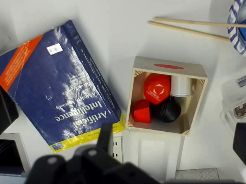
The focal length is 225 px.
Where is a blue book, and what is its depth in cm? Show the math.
Position in the image: (52, 89)
Endpoints: (24, 112), (99, 71)
Apparent size = √((99 - 24)² + (112 - 71)²) = 85 px
True size ≈ 17.9 cm
Depth = focal length · true size / apparent size = 225 · 17.9 / 85 = 47.4 cm
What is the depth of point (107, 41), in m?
0.427
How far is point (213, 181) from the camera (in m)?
0.098
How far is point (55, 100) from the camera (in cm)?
44.9
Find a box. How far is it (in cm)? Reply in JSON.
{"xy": [144, 62], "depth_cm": 41.1}
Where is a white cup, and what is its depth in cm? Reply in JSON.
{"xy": [181, 85], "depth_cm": 42.0}
